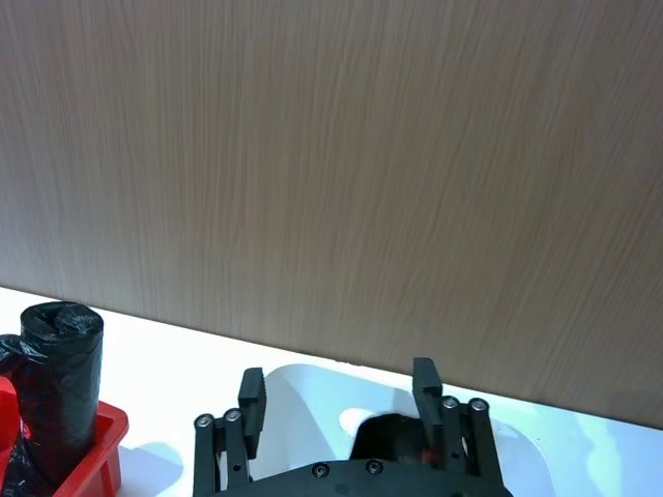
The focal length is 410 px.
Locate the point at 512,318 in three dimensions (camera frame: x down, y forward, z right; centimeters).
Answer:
(7.1, 41.6, 18.7)

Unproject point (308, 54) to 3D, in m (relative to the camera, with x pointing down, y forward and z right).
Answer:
(-0.162, 0.337, -0.018)

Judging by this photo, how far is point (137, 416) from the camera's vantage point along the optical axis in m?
0.374

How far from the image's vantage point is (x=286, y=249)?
0.423 m

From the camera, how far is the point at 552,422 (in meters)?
0.438

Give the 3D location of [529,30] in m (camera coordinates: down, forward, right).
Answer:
(-0.165, 0.305, 0.151)

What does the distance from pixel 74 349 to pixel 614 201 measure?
0.420 meters

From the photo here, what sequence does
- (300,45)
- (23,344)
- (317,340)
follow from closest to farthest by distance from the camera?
(23,344), (300,45), (317,340)

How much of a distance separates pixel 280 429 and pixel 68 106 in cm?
35.8

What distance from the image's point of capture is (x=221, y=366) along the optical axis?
445 millimetres

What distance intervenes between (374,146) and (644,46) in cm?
21.0

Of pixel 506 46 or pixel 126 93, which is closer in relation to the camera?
pixel 506 46

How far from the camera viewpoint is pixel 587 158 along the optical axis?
1.106ft

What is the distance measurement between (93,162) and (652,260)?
54.3 cm

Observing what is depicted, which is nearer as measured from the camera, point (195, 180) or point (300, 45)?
point (300, 45)

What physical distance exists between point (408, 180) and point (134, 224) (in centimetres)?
29.3

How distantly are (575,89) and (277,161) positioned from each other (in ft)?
0.833

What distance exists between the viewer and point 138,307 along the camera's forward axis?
0.489 meters

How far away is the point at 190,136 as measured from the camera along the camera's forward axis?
0.385 metres

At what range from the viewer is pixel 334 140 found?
14.38 inches

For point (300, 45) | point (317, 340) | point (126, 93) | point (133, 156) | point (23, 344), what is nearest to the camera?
point (23, 344)

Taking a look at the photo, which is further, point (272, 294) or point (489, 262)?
point (272, 294)

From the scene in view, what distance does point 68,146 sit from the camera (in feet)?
1.342
